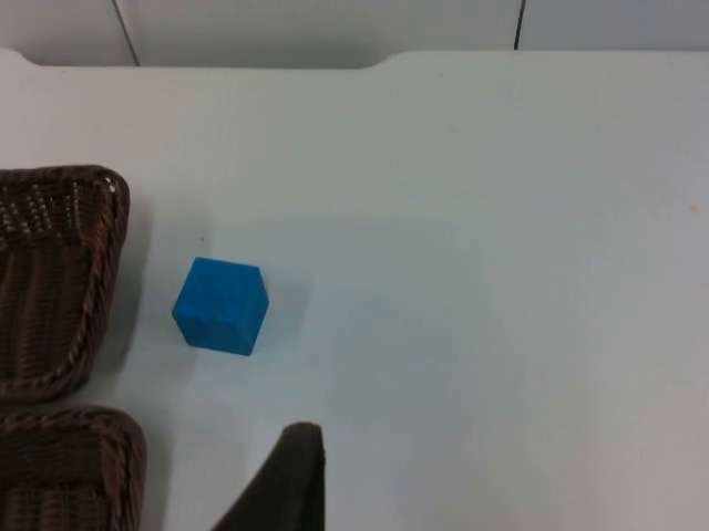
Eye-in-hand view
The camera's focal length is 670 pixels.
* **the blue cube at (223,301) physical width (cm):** 6.7
